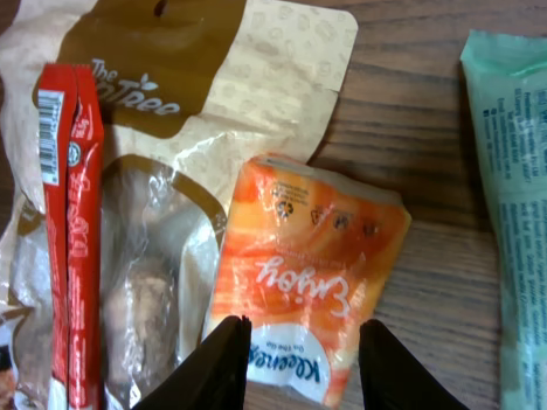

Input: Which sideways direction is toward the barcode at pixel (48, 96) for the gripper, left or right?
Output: left
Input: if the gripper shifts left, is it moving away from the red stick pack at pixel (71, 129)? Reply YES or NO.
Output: NO.
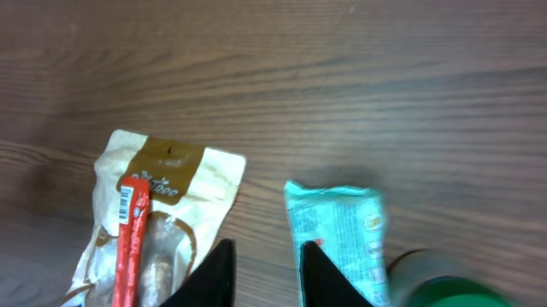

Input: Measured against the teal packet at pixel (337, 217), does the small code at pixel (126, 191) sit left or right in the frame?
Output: left
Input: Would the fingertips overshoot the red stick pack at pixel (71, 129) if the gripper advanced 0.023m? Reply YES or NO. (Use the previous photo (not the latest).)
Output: NO.
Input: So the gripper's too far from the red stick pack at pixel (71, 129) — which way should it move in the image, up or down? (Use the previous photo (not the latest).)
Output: up
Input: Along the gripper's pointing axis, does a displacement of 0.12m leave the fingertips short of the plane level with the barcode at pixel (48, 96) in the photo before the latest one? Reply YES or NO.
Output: NO.
